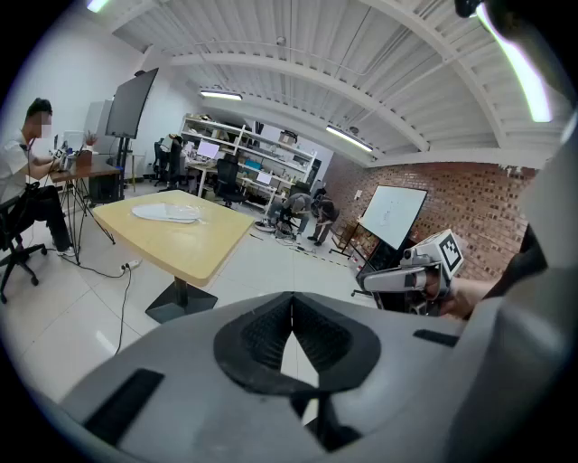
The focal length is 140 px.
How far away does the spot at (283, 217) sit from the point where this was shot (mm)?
3116 mm.
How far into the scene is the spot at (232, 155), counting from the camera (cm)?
230.8 cm.
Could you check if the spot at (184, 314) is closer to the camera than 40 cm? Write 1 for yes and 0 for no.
0
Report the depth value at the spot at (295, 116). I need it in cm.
291.9 cm.
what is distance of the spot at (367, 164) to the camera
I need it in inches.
137.5 in.
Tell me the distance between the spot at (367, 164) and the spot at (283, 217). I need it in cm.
293.5 cm.
